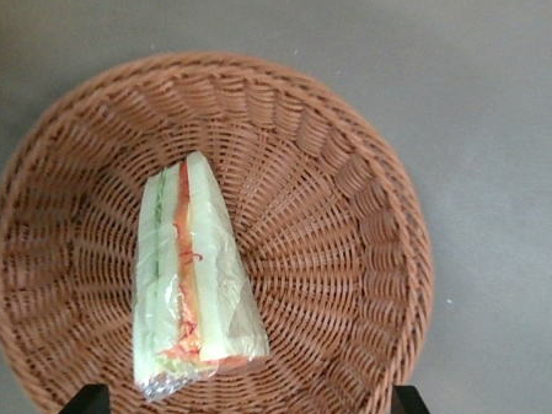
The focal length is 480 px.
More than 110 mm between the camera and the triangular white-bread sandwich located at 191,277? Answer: Yes.
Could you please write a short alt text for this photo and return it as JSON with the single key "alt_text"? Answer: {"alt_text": "A sandwich in clear plastic wrapping lying in a round brown woven basket on a grey surface"}
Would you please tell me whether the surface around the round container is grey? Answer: Yes, the surface around it is grey.
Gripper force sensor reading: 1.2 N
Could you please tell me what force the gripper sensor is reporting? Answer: The gripper force sensor is reporting 1.2 N.
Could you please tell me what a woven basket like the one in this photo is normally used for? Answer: It is normally used for holding, storing or serving items such as food.
